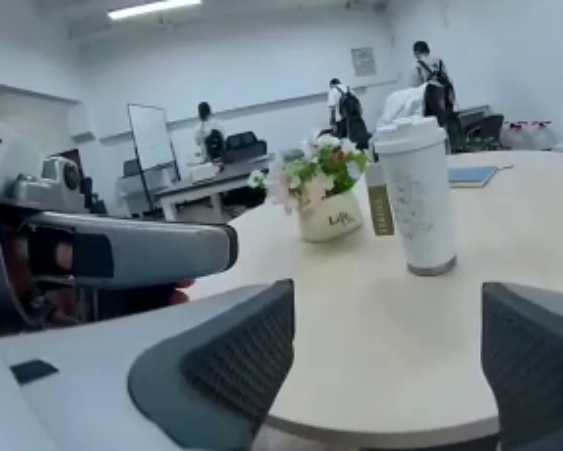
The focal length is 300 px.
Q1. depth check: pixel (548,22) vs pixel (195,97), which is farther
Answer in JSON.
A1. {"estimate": "pixel (195,97)"}

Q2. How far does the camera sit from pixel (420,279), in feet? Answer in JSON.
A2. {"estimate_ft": 1.2}

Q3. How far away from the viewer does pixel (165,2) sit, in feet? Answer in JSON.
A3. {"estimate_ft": 10.6}

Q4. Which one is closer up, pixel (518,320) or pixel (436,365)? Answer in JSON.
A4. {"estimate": "pixel (518,320)"}

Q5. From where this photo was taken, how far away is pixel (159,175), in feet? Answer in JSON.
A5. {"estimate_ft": 15.5}

